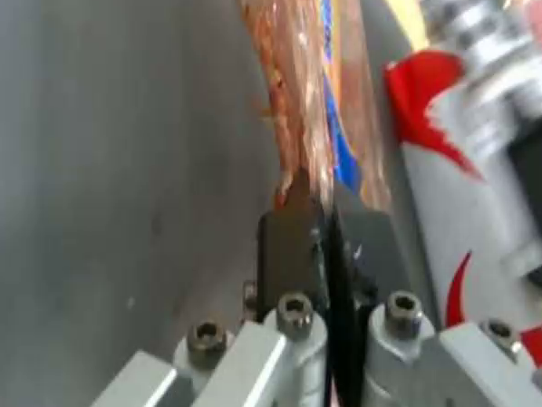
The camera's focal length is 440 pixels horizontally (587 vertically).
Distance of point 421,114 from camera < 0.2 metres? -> no
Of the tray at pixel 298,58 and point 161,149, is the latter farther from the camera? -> yes
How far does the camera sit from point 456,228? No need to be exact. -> 37 centimetres
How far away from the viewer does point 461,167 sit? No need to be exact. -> 37 centimetres
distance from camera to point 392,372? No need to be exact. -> 9 centimetres
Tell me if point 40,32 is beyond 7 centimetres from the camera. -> yes
